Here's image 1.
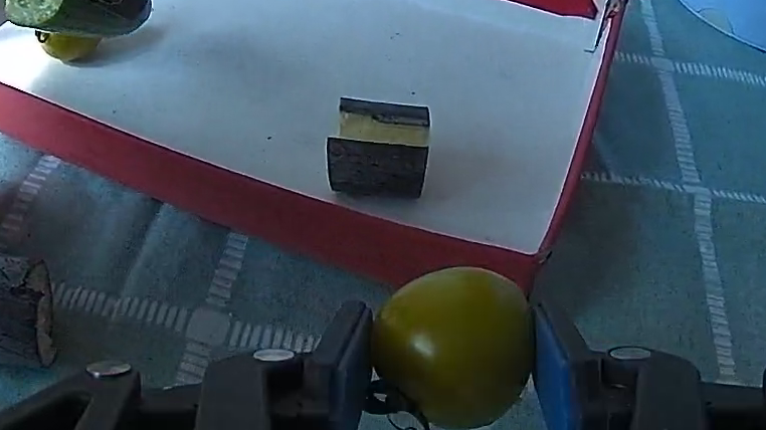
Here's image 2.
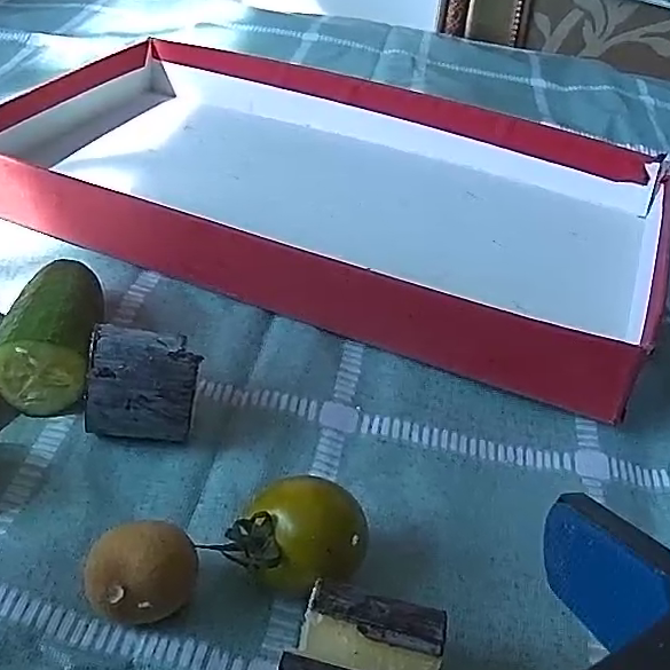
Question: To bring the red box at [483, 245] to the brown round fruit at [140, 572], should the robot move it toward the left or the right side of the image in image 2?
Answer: left

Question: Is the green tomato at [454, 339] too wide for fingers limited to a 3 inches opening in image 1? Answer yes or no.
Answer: no

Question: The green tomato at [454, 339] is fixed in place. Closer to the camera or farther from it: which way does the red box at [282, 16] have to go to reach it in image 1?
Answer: closer

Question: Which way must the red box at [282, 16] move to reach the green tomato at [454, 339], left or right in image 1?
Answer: right

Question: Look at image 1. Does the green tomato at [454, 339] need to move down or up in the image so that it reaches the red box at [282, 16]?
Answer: up

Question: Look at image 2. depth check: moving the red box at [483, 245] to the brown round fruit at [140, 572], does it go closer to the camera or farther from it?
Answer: closer

